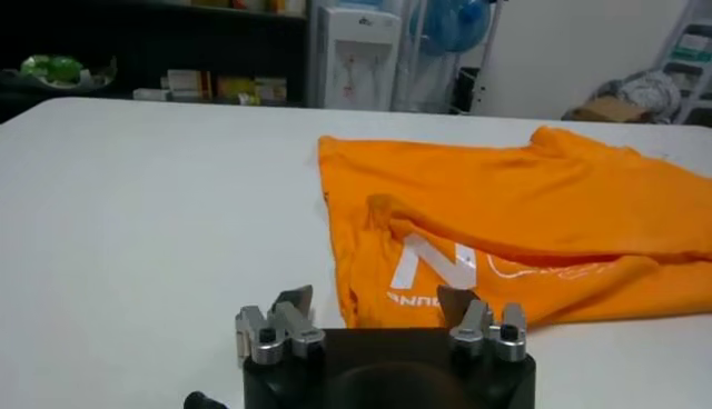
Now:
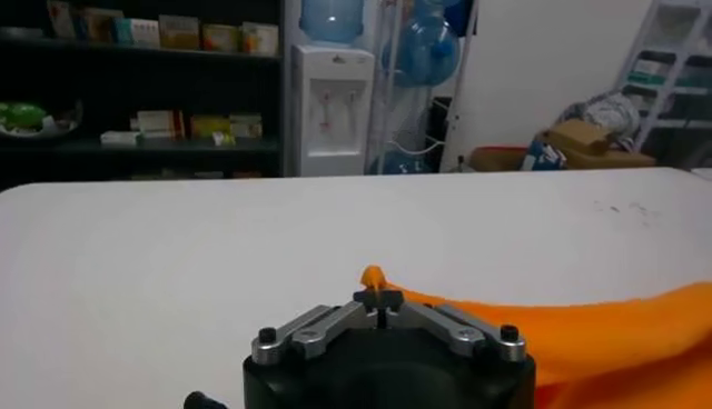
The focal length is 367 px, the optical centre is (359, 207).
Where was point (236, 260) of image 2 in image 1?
[253, 163]
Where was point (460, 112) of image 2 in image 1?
[486, 84]
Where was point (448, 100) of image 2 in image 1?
[476, 71]
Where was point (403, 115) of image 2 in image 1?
[428, 85]
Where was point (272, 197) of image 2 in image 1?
[290, 121]
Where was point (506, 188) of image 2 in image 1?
[524, 131]
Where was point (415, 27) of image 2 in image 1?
out of view
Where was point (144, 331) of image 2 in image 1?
[166, 204]
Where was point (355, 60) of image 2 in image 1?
[382, 23]
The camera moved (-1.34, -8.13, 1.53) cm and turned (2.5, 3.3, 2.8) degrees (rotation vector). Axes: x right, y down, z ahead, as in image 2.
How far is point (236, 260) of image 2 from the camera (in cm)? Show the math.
Match in image 1: (253, 163)
Lens distortion: small
Corrected for the turn = (253, 163) rotated by (-2.5, -3.3, -2.8) degrees = (228, 184)
Shift in y = 184 - 260 = -76 px
Pixels from centre = 184 - 207 = -23 px
Depth = (focal length * move down - pixels from centre * move ahead) / shift = (367 * (-8.13) - (-23) * 1.53) / (-76) = (-2983.71 - (-35.19)) / (-76) = -2948.52 / (-76) = 38.8 cm
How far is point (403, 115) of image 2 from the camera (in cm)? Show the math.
Match in image 1: (428, 85)
Lens distortion: small
Corrected for the turn = (428, 85) rotated by (-2.5, -3.3, -2.8) degrees = (400, 101)
Shift in y = 101 - 115 = -14 px
Pixels from centre = 101 - 207 = -106 px
Depth = (focal length * move down - pixels from centre * move ahead) / shift = (367 * (-8.13) - (-106) * 1.53) / (-14) = (-2983.71 - (-162.18)) / (-14) = -2821.53 / (-14) = 201.5 cm
